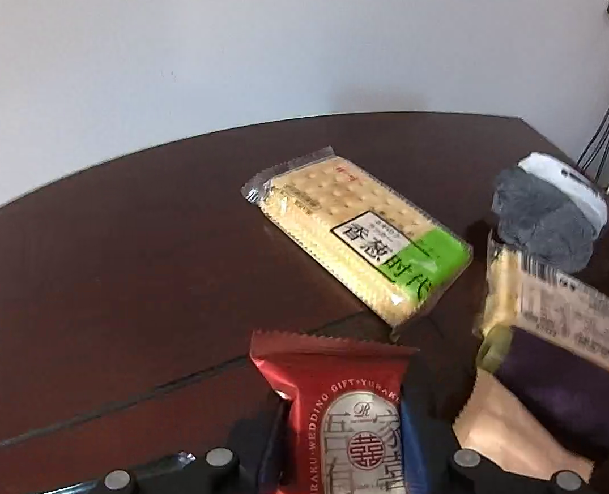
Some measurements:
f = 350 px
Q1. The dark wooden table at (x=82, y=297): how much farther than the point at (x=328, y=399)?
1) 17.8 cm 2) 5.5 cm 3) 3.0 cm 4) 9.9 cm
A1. 2)

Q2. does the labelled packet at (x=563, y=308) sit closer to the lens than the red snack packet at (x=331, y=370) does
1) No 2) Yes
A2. 1)

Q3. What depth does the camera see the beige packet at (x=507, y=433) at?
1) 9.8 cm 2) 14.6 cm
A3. 1)

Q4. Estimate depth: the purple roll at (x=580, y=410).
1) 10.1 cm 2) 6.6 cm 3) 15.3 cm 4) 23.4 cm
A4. 1)

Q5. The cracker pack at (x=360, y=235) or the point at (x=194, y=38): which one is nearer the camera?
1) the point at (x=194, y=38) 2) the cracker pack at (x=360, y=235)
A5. 2)

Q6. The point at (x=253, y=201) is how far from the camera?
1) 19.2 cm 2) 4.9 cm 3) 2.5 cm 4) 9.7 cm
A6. 1)

